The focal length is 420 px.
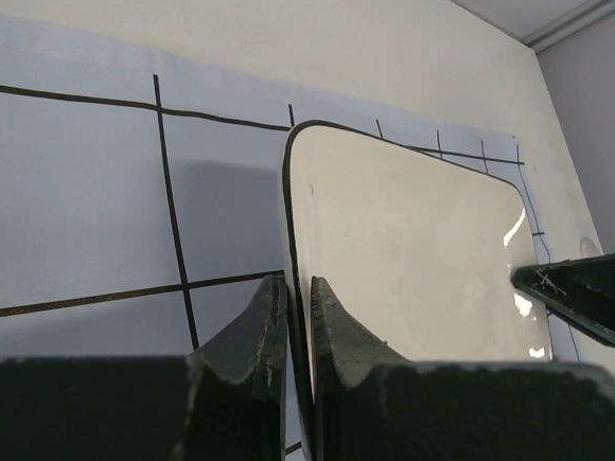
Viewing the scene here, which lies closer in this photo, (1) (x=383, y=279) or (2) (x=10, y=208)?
(2) (x=10, y=208)

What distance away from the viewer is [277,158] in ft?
0.76

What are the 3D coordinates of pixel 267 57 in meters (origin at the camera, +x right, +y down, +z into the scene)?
(-0.024, -0.104, 0.250)

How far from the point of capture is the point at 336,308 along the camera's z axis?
10.9 cm

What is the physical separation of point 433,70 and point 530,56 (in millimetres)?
327

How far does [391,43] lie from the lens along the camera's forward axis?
13.90 inches

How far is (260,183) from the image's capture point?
0.722ft

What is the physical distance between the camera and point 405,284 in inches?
8.47

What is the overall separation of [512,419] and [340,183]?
0.16 m

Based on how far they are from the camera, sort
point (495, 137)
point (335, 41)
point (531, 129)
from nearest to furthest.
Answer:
point (335, 41), point (495, 137), point (531, 129)

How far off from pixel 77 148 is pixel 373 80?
0.23 m

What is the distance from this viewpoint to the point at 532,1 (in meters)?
0.56

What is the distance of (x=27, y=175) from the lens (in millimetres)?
150

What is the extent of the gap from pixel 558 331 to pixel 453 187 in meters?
0.26

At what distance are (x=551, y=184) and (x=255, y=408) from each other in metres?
0.57

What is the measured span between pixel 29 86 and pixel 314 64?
172 millimetres

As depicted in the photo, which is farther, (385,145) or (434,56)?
(434,56)

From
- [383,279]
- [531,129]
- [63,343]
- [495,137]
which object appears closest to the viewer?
[63,343]

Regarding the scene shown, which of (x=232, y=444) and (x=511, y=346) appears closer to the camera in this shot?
(x=232, y=444)

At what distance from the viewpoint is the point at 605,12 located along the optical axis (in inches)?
23.75

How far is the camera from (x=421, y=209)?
0.775 ft

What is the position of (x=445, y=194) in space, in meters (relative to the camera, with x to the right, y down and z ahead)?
(0.085, -0.022, 0.256)

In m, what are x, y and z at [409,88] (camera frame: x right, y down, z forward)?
(0.086, -0.119, 0.351)
